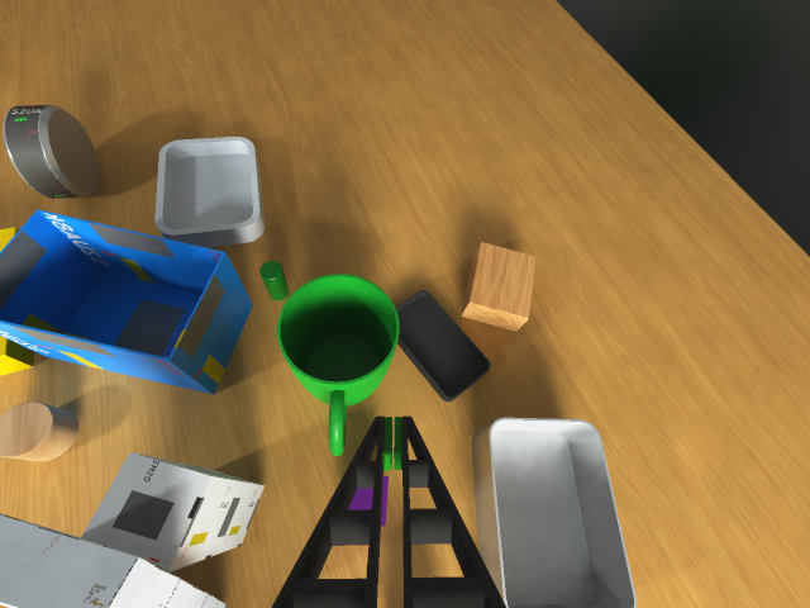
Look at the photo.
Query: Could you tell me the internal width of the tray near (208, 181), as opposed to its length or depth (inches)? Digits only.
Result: 3.4
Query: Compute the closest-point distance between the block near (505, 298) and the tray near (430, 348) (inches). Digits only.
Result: 0.6
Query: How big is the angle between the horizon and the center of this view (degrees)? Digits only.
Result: 62
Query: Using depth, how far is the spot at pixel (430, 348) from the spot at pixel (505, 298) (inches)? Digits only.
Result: 3.5
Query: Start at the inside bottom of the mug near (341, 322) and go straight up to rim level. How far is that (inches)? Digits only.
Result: 3.8
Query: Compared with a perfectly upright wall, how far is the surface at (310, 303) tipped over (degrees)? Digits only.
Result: 2
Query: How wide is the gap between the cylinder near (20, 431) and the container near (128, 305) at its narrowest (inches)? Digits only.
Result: 1.5
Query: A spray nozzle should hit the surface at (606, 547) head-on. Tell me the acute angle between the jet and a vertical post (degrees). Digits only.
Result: 90
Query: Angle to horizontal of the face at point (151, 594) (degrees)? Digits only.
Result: 90
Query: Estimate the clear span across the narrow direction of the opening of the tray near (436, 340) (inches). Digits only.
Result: 2.1
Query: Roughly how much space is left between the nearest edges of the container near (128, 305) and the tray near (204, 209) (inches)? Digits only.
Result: 1.6
